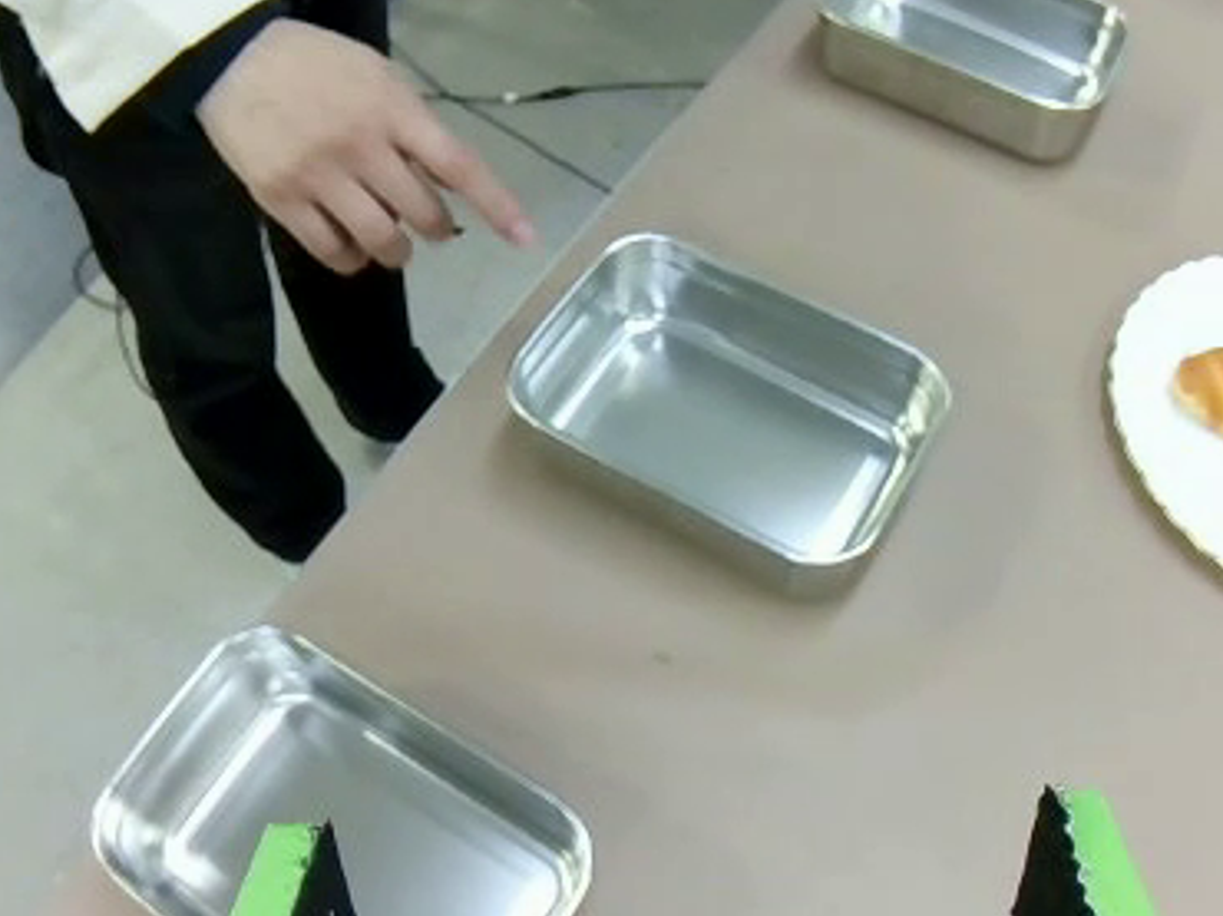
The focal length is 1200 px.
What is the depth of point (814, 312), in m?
0.558
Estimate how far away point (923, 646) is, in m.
0.532
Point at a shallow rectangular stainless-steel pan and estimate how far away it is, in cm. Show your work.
Pixel: (742, 408)
Edges: (552, 311), (899, 495)
Span in pixels = sqrt((899 - 552)^2 + (495 - 311)^2) = 393 px
True span ≈ 18.6 cm
Depth = focal length * true span / span in pixels = 1200 * 18.6 / 393 = 56.8 cm
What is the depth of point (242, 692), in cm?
49.5
